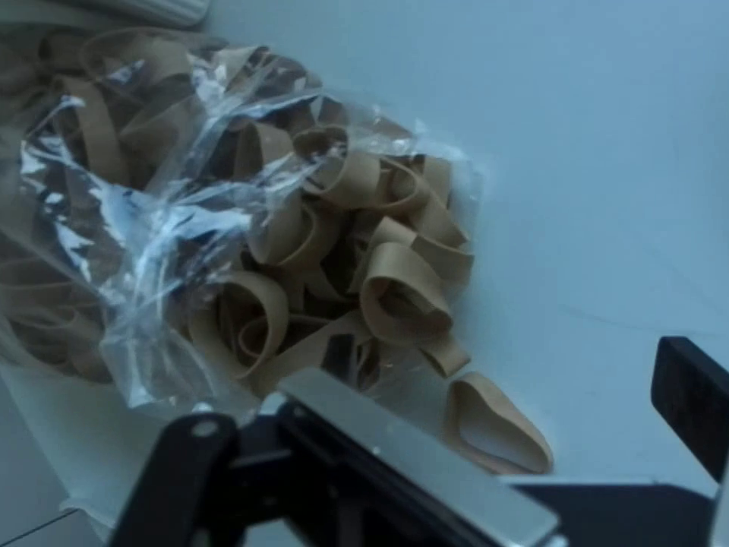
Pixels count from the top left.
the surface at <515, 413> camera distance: 219 millimetres
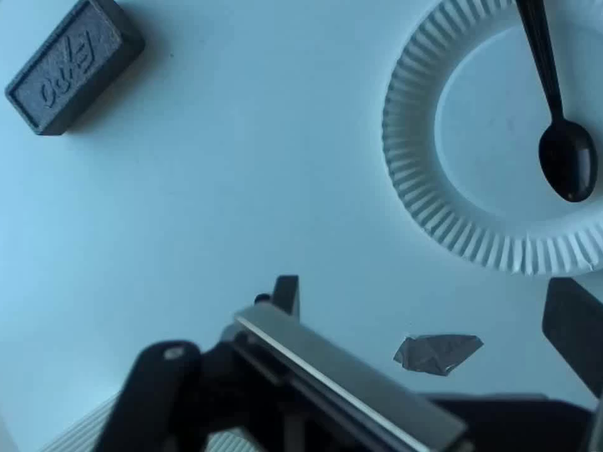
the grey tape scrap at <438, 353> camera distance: 383 millimetres
